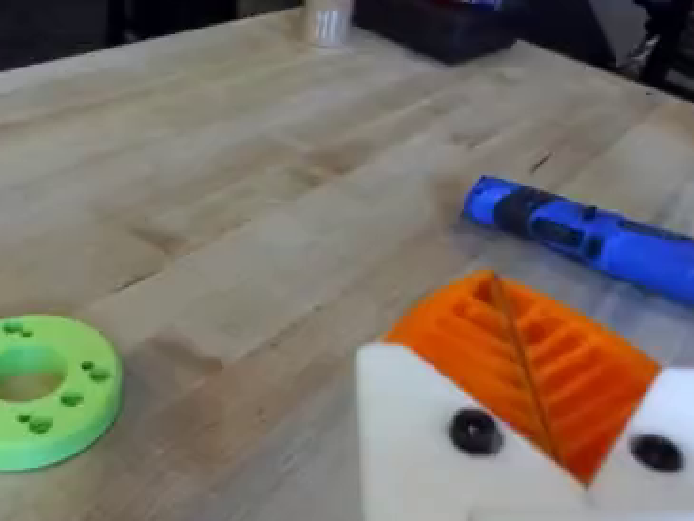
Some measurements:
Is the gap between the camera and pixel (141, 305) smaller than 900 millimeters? Yes.
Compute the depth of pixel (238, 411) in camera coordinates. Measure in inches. 14.5 inches.
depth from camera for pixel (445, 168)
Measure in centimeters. 63.9 centimeters.
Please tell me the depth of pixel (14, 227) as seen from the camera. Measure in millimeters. 463 millimeters.
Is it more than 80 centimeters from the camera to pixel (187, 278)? No.
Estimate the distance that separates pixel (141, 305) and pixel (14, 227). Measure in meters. 0.119 meters.
